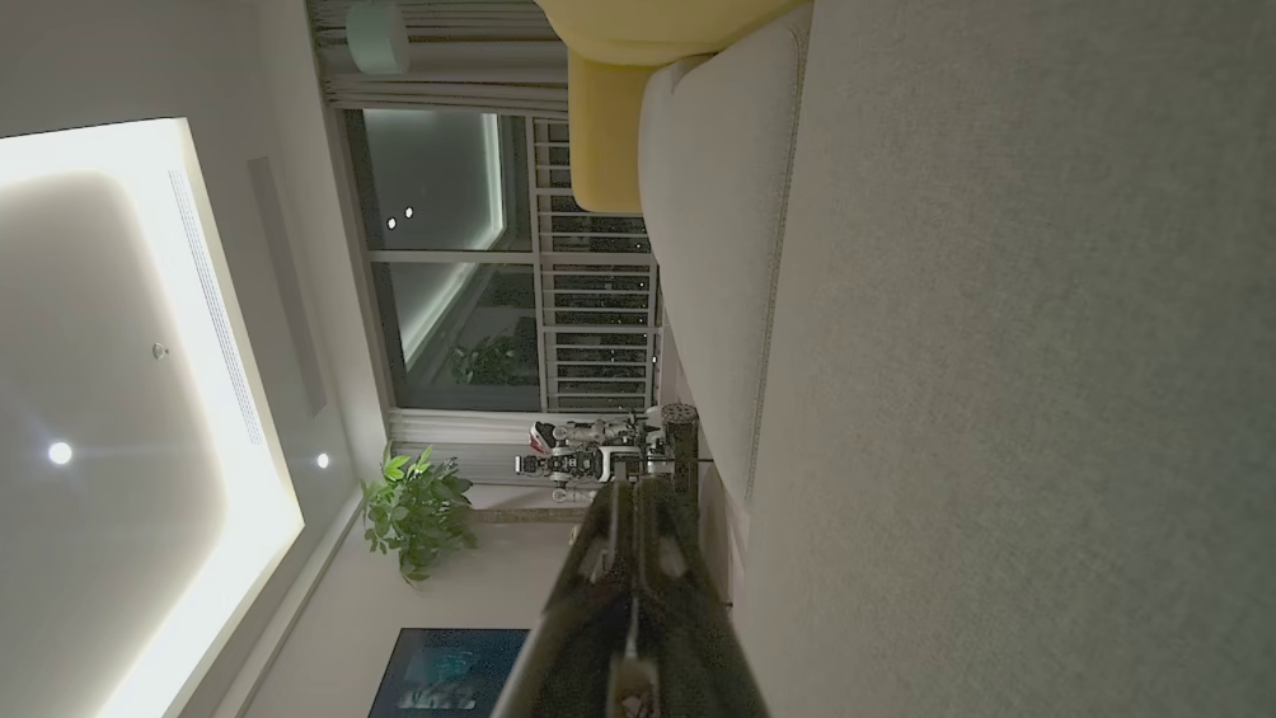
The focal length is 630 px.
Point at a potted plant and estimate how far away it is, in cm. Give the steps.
Location: (414, 512)
Edges: (415, 456), (422, 579)
Span in pixels = √((422 - 415)² + (579 - 456)²) = 123 px
Actual span ≈ 78.5 cm
Distance from the camera = focal length · actual span / span in pixels = 630 · 78.5 / 123 = 402.1 cm
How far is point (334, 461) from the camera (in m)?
4.276
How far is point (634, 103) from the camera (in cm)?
264.6
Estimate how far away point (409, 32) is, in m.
3.321
